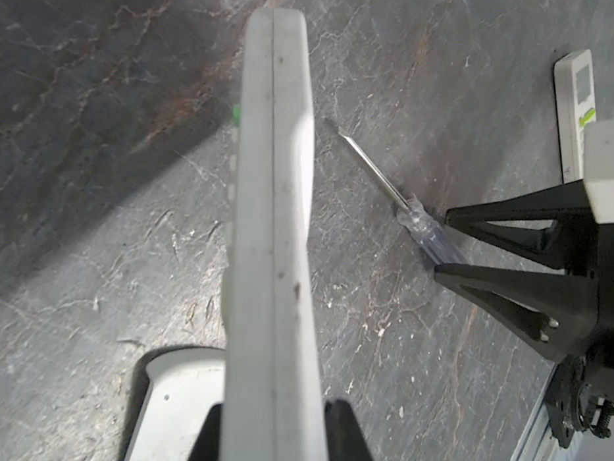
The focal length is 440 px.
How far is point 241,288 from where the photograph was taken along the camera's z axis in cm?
7.8

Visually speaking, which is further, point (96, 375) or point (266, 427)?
point (96, 375)

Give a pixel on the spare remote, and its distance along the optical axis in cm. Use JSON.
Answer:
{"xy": [572, 99], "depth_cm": 40.1}

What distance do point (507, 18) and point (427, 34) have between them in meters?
0.111

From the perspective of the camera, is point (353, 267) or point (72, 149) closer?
point (72, 149)

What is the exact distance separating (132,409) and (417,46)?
0.226 metres

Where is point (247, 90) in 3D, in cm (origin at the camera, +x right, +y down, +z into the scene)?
(-1.5, -3.2, 10.4)

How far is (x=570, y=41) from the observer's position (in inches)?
16.73

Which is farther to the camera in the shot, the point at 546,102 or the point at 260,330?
the point at 546,102

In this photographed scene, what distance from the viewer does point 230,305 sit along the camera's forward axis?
0.077 metres

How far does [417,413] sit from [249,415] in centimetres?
25.4

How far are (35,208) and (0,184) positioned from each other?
1.2 centimetres

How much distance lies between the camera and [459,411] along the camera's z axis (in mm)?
334

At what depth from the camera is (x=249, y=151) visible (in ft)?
0.308

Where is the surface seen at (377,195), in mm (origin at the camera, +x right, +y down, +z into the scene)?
(38, -19, 246)

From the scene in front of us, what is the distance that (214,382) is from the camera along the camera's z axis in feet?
0.575

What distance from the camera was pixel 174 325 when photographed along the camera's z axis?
0.555ft

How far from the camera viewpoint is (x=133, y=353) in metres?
0.159
